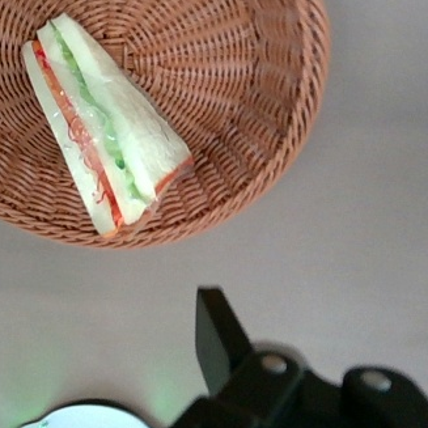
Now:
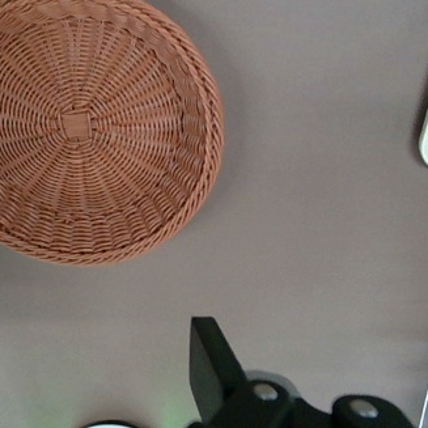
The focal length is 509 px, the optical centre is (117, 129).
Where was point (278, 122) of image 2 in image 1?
[380, 84]
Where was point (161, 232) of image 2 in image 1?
[207, 218]
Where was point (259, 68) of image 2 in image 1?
[376, 7]
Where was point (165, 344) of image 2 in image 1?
[175, 330]
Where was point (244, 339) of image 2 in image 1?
[270, 332]
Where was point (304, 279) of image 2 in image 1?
[359, 276]
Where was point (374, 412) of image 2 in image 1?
on the gripper
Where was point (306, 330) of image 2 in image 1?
[346, 329]
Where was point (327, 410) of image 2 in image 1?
on the gripper
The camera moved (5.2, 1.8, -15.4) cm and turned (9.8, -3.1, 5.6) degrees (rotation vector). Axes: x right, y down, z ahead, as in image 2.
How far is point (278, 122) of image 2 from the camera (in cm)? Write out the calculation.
Match in image 1: (380, 84)
Lens distortion: small
Corrected for the turn = (380, 84) rotated by (-9.8, 3.1, -5.6) degrees = (413, 144)
Shift in x = 413 - 278 = 135 px
Pixels from centre = 413 - 117 = 296 px
Depth = (focal length * move right - pixels from centre * move ahead) / shift = (509 * 5.2 - 296 * (-15.4)) / 135 = (2646.8 - (-4558.4)) / 135 = 7205.2 / 135 = 53.4 cm
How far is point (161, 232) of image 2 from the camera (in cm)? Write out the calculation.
Match in image 1: (207, 218)
Lens distortion: small
Corrected for the turn = (207, 218) rotated by (-9.8, 3.1, -5.6) degrees = (254, 302)
Shift in x = 254 - 161 = 93 px
Pixels from centre = 254 - 117 = 137 px
Depth = (focal length * move right - pixels from centre * move ahead) / shift = (509 * 5.2 - 137 * (-15.4)) / 93 = (2646.8 - (-2109.8)) / 93 = 4756.6 / 93 = 51.1 cm
